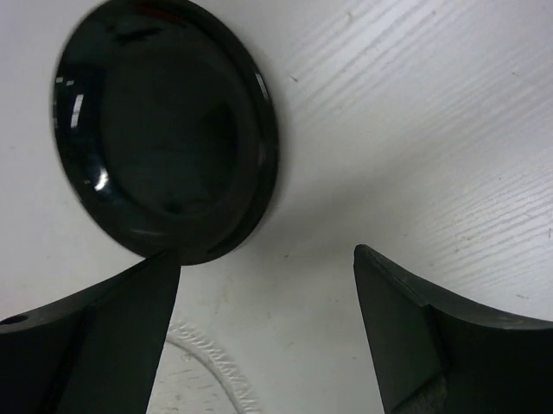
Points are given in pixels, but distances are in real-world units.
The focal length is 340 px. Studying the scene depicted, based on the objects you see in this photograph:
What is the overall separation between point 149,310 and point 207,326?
0.462ft

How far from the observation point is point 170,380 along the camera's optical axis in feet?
0.90

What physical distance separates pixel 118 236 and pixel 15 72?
0.14 meters

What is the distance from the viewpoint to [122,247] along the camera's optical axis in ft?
0.81

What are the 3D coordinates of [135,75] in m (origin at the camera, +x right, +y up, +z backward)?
(-0.083, 0.078, -0.196)

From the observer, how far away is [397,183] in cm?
17.4

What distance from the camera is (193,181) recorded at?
205mm

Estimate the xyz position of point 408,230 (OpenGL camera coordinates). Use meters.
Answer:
(0.068, -0.011, -0.179)

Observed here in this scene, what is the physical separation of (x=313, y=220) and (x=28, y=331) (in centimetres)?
14.8

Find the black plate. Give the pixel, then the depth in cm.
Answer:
(165,147), 20.5 cm

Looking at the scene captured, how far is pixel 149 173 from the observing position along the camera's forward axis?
0.21m

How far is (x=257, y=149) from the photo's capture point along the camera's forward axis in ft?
0.59

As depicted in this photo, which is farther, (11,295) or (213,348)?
(11,295)

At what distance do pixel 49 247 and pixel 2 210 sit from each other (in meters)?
0.05

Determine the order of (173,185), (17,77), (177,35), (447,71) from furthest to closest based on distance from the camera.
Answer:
(17,77), (173,185), (177,35), (447,71)

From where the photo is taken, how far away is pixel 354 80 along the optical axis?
16.6 centimetres

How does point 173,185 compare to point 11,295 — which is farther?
point 11,295

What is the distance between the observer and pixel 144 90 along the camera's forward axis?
198mm
